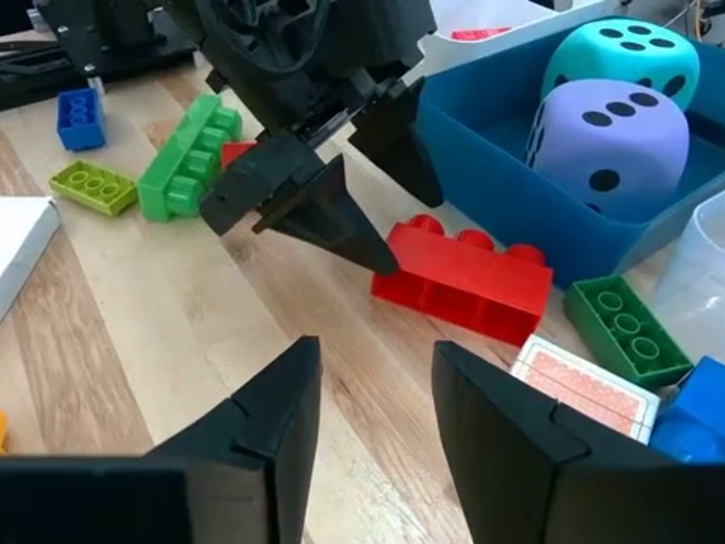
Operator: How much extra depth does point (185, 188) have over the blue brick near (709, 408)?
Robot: 10.5 centimeters
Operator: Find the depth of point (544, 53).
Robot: 42.9 centimeters
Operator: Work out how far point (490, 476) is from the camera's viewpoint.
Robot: 7.7 centimeters
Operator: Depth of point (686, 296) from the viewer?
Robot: 25.8 centimeters
